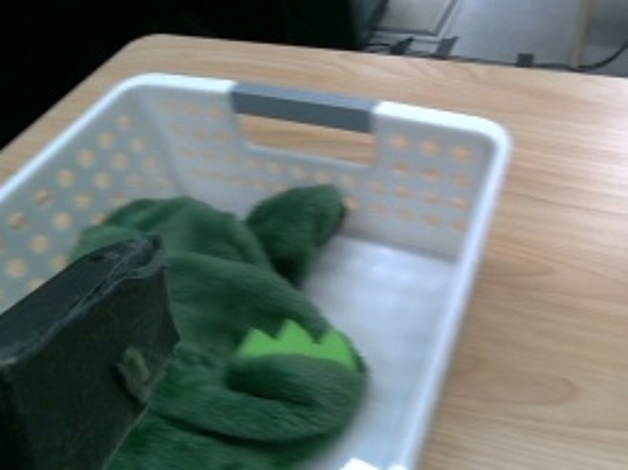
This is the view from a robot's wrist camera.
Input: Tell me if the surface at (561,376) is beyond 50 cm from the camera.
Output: No.
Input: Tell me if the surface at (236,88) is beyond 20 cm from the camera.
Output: Yes.
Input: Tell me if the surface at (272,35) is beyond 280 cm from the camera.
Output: No.
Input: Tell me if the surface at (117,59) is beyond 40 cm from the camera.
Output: Yes.
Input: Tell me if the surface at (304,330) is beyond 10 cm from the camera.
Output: Yes.
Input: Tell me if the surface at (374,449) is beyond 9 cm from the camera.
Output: Yes.
